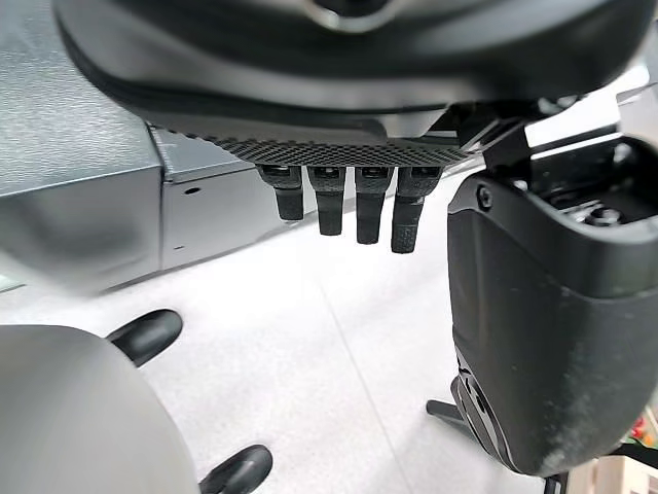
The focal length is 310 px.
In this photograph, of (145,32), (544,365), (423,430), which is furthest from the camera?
(423,430)

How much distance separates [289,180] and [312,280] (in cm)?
52.9

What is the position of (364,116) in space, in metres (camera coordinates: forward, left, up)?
(0.055, -0.003, 0.024)

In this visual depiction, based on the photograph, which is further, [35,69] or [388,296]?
[388,296]

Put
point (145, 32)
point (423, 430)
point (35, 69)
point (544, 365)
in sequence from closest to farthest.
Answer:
1. point (145, 32)
2. point (544, 365)
3. point (35, 69)
4. point (423, 430)

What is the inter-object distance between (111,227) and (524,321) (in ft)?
0.856

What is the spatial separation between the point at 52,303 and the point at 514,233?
610 millimetres

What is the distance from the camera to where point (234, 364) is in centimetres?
54.8

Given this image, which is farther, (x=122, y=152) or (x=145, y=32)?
(x=122, y=152)

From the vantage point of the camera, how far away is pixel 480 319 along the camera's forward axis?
82 millimetres

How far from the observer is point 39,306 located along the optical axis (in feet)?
1.466

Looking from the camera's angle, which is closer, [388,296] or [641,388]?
[641,388]

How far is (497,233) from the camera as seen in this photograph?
2.64 inches

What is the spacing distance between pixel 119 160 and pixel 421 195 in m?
0.154

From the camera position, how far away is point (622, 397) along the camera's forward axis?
0.199 feet

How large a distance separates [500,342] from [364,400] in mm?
630

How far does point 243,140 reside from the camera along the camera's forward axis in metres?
0.072

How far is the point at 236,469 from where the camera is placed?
50.1cm

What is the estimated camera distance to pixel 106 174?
0.523 feet

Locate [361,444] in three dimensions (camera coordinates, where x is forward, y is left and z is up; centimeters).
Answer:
(61.8, -3.1, -36.9)

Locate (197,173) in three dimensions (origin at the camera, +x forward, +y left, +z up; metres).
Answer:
(0.196, 0.092, 0.052)

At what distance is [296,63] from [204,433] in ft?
1.964

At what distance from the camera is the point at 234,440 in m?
0.523
